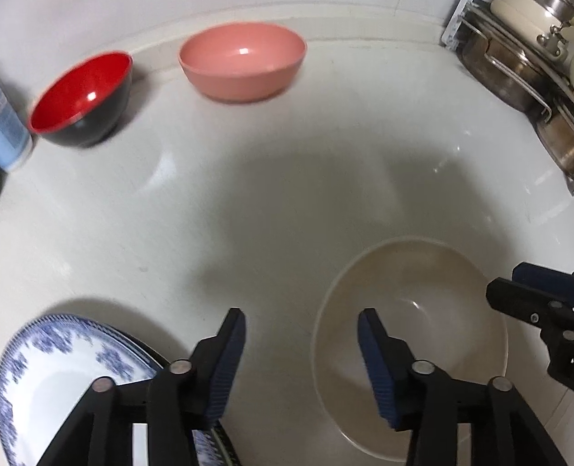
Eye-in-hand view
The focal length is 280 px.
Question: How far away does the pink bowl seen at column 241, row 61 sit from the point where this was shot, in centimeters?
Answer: 26.1 centimeters.

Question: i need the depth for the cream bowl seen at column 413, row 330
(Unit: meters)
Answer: 0.167 meters.

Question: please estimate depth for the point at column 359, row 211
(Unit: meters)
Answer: 0.209 meters.

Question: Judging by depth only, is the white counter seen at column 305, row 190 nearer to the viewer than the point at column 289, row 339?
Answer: No.

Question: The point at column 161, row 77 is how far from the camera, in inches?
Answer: 10.6 inches.

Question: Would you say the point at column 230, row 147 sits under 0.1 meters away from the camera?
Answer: No.

